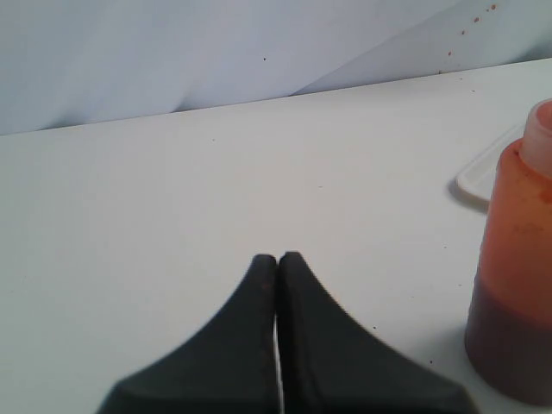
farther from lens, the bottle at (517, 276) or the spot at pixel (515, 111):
spot at pixel (515, 111)
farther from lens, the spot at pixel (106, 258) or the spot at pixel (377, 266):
spot at pixel (106, 258)
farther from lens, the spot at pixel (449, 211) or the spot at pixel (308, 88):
spot at pixel (308, 88)
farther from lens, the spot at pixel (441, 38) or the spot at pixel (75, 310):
spot at pixel (441, 38)
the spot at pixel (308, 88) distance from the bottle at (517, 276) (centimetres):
52
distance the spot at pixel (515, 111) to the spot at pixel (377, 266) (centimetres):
34
